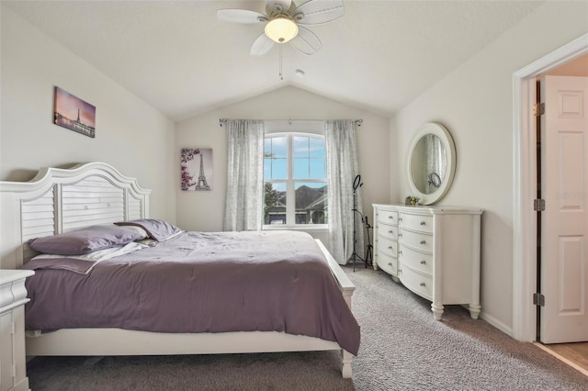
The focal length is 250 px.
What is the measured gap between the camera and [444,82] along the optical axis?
9.44 feet

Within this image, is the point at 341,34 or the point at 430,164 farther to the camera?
the point at 430,164

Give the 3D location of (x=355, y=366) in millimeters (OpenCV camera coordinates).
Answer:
(408, 1145, 1703)

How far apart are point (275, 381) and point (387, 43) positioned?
10.0 feet

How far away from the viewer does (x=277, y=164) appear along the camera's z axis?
4352 millimetres

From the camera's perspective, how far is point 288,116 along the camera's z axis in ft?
14.0

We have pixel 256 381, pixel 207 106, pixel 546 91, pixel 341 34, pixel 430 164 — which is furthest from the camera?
pixel 207 106

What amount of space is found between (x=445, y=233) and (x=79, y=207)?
3179mm

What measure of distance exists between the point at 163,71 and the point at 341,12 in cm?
203

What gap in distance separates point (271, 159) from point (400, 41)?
97.9 inches

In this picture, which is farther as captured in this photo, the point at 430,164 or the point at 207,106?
the point at 207,106

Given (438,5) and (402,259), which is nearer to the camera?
(438,5)

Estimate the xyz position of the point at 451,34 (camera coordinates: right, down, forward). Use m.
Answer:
(1.39, -1.43, 2.25)

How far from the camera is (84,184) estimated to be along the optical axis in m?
2.20

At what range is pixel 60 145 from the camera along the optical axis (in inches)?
81.4

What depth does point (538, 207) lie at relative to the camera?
76.3 inches

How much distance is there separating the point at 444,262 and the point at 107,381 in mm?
2680

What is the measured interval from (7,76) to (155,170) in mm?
1971

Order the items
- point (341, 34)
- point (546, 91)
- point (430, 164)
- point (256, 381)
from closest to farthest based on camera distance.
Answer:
1. point (256, 381)
2. point (546, 91)
3. point (341, 34)
4. point (430, 164)

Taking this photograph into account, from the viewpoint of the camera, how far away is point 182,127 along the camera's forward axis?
4.16m

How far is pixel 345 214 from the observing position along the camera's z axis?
413 centimetres

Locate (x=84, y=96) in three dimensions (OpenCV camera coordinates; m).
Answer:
(-1.91, -0.90, 2.33)

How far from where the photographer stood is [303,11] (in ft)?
6.15
